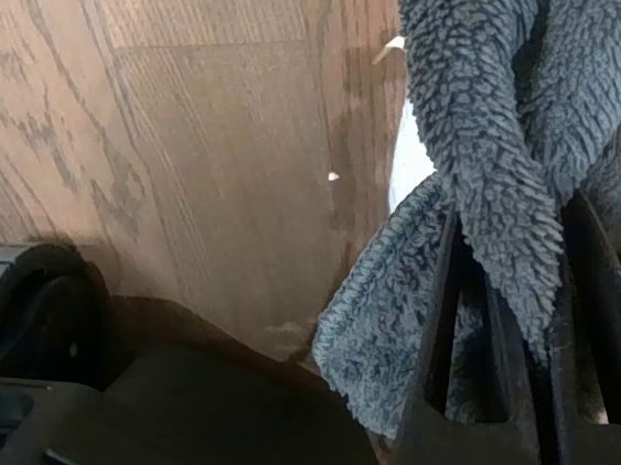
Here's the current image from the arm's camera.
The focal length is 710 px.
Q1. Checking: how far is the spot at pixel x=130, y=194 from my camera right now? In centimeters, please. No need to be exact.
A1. Around 55 centimeters.

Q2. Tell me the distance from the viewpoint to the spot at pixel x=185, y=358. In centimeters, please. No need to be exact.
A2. About 57 centimeters.

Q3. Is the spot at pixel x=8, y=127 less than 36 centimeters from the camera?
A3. No

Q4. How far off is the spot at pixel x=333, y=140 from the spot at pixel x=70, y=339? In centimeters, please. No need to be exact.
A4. About 24 centimeters apart.

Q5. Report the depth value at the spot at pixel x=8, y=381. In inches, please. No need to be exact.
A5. Approximately 17 inches.

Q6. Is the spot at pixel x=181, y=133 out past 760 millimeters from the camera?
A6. No

